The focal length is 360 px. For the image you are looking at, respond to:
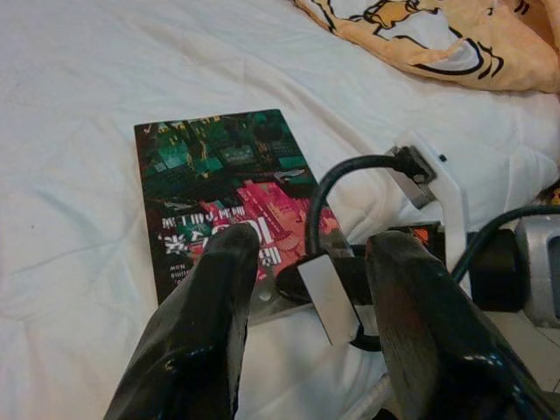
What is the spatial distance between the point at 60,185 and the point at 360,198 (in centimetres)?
23.9

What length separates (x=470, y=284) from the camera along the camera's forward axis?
0.188 meters

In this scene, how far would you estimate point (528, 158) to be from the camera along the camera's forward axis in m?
0.390

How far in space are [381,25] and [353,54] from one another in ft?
0.247

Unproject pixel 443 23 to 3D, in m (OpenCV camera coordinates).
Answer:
(0.205, -0.246, 0.459)

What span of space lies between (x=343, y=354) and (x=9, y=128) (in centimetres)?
33.8

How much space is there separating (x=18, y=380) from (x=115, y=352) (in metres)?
0.049

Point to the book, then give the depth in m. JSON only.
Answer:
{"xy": [219, 175], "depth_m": 0.284}

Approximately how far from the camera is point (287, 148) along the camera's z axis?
312mm

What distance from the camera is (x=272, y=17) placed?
0.487m

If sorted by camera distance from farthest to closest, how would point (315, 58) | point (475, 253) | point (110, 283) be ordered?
point (315, 58) → point (110, 283) → point (475, 253)

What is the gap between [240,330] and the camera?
0.249ft

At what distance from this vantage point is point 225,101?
0.357m

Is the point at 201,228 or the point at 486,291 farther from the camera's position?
the point at 201,228

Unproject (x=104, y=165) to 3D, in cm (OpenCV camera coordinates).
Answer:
(-14.8, -3.8, 29.0)

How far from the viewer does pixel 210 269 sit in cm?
7.4

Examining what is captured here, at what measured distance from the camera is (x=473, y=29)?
1.388 feet

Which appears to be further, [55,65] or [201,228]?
[55,65]
